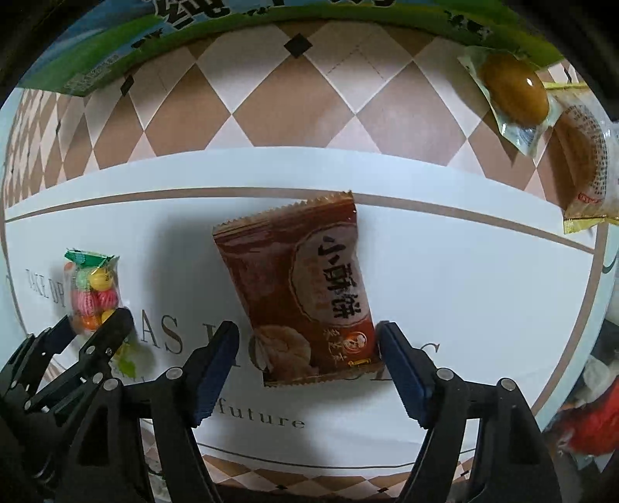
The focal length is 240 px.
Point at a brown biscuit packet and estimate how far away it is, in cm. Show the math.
Location: (306, 286)
Endpoints: (244, 310), (363, 279)
Size in the image = √((363 − 244)² + (310 − 279)²) = 123 px
Real size ≈ 4.8 cm
Depth = focal length × real size / size in the image = 240 × 4.8 / 123 = 9.4 cm
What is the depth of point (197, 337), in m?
0.104
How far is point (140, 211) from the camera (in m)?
0.090
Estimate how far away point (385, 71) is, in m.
0.066
